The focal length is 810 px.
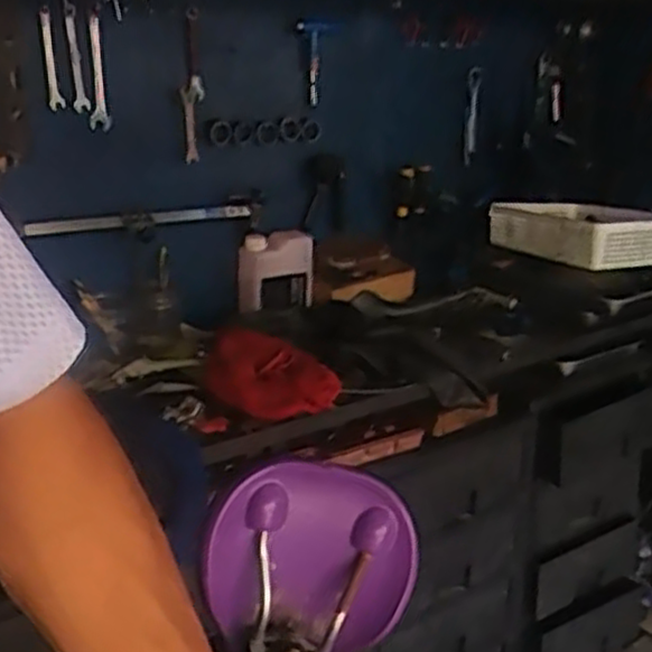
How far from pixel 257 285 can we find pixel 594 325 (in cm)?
62.4

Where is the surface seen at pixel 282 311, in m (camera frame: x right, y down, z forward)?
(-0.076, -0.024, 1.437)

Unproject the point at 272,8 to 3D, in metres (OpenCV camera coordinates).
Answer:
(-0.082, -0.494, 1.283)

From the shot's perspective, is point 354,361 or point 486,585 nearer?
point 354,361

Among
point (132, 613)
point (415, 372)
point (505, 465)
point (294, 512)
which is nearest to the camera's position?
point (132, 613)

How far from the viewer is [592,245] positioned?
1.46m

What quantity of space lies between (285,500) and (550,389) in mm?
1080

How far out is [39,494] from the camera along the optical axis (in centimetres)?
37.1

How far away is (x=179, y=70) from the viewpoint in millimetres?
1289

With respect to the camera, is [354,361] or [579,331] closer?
[354,361]

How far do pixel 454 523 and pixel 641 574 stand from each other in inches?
34.55

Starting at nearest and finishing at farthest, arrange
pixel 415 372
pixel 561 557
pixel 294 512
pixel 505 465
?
pixel 294 512, pixel 415 372, pixel 505 465, pixel 561 557

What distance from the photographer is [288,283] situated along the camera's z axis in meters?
1.46

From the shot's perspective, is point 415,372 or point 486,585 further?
point 486,585

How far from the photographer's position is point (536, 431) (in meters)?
1.45

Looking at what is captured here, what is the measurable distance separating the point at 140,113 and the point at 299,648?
38.71 inches

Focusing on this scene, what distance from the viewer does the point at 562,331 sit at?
148.6 cm

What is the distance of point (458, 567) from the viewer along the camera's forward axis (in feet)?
4.73

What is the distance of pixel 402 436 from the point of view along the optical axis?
1.29m

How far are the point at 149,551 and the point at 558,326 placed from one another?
48.20 inches

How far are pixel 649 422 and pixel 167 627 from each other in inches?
59.06

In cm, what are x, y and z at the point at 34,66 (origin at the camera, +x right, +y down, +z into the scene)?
(-41.4, -36.8, 117.4)

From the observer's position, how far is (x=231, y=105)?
1326mm
